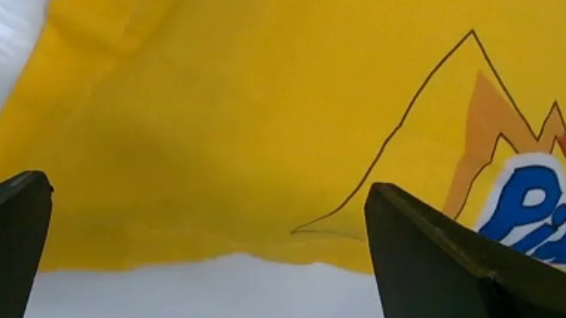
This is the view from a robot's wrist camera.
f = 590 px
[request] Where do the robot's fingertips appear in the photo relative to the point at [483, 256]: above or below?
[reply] above
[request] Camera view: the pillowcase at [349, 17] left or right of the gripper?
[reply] right
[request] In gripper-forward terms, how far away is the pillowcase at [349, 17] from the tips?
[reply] approximately 0.176 m
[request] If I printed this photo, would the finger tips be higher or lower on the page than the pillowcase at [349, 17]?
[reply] lower
